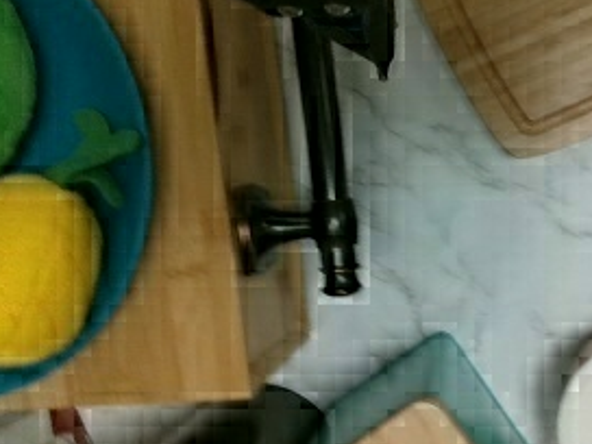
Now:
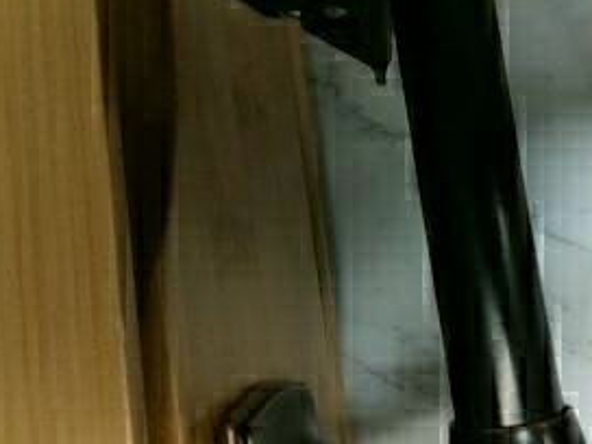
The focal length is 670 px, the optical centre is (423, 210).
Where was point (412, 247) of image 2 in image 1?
hidden
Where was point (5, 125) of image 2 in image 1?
[185, 99]
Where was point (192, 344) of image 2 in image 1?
[234, 163]
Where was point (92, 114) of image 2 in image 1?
[209, 98]
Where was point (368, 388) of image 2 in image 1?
[304, 196]
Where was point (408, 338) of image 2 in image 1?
hidden
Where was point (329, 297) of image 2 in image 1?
[287, 153]
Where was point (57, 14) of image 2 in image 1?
[198, 68]
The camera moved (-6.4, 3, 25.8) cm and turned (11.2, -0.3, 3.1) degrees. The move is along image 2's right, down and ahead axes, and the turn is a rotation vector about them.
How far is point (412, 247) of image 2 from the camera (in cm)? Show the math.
Same point in image 1: hidden, so can't triangulate
Depth ≈ 22.6 cm
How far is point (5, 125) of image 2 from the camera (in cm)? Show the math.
Same point in image 1: (185, 99)
Lens distortion: small
With the camera's turn undone = (185, 99) rotated by (-11.2, 0.3, -3.1) degrees = (190, 244)
Parallax in x = 190 - 5 = 185 px
Pixels from centre = 190 - 423 = -233 px
Depth = (focal length * move right - pixels from centre * move ahead) / parallax = (670 * (-6.4) - (-233) * 25.8) / 185 = (-4288 - (-6011.4)) / 185 = 1723.4 / 185 = 9.3 cm
